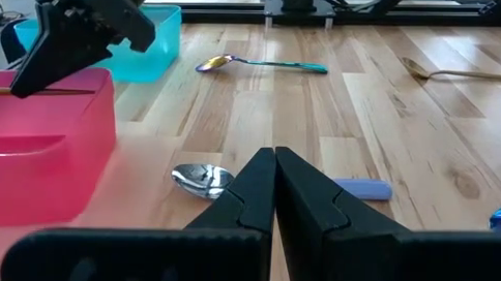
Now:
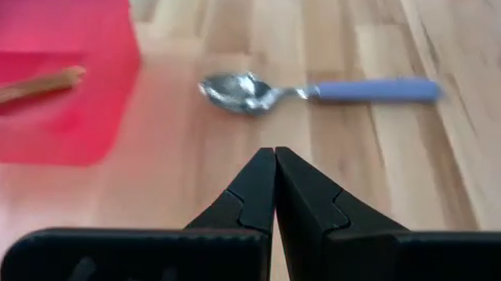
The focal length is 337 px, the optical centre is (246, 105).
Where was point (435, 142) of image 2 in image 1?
hidden
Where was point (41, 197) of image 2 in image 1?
out of view
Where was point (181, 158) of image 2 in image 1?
hidden
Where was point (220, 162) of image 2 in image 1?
hidden
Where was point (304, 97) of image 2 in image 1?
hidden
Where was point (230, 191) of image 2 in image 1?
on the gripper
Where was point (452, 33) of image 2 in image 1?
[403, 147]
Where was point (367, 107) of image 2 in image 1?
hidden
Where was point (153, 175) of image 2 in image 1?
hidden
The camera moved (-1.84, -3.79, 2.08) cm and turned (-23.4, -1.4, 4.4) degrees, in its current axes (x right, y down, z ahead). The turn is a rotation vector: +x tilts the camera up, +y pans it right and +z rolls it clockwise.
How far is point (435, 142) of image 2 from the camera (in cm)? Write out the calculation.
Match in image 1: hidden, so can't triangulate
Estimated depth ≈ 21.4 cm
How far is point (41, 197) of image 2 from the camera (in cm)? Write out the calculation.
Match in image 1: out of view, so can't triangulate
Estimated depth ≈ 21.5 cm
